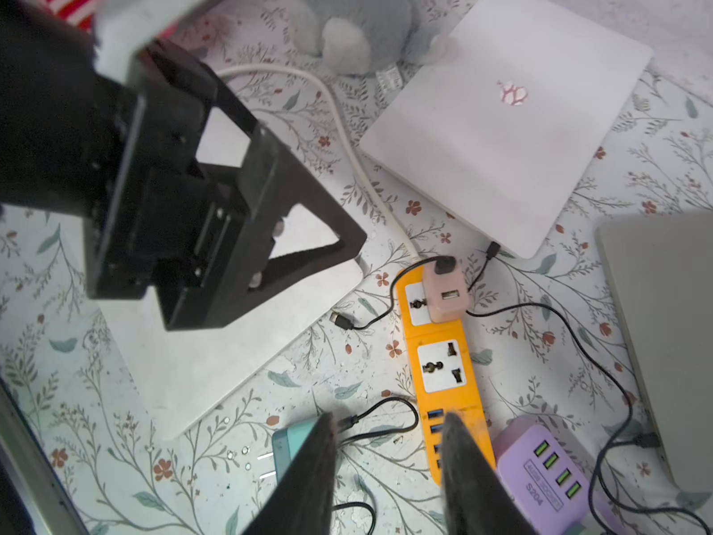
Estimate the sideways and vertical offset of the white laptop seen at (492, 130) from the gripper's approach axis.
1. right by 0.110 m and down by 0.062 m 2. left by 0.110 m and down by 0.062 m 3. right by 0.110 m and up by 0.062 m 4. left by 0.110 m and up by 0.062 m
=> 3
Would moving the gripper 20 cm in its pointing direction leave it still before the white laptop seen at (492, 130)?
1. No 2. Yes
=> 2
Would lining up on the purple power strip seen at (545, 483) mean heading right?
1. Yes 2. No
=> 1
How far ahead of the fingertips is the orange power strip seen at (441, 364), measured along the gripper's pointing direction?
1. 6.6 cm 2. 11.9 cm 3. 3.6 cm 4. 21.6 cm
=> 2
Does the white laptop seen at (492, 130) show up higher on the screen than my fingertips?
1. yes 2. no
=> 1
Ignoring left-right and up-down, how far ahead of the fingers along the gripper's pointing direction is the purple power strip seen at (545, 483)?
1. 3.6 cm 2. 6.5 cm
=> 2
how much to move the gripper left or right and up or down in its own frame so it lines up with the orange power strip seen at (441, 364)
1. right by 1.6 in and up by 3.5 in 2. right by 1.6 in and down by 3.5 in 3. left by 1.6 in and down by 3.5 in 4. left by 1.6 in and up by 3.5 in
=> 2
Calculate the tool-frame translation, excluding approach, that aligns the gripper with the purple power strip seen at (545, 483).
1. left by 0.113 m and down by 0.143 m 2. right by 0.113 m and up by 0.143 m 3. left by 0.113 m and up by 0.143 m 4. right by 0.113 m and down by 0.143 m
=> 4
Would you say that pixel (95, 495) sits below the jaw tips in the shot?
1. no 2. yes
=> 2
